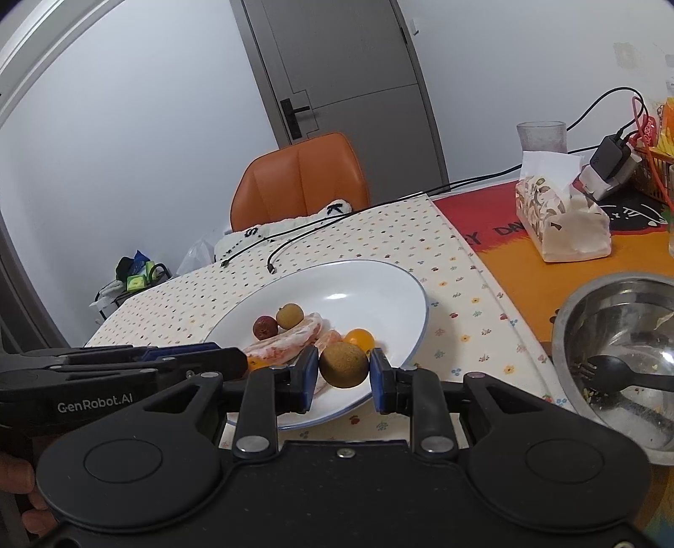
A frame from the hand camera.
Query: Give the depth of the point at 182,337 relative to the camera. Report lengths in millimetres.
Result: 377
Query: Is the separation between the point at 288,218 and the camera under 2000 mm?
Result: Yes
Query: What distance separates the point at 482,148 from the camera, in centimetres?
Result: 115.8
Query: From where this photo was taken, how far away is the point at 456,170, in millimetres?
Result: 1543
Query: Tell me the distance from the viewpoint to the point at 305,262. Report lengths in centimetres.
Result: 46.1
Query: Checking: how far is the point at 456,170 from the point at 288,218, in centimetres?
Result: 103.4
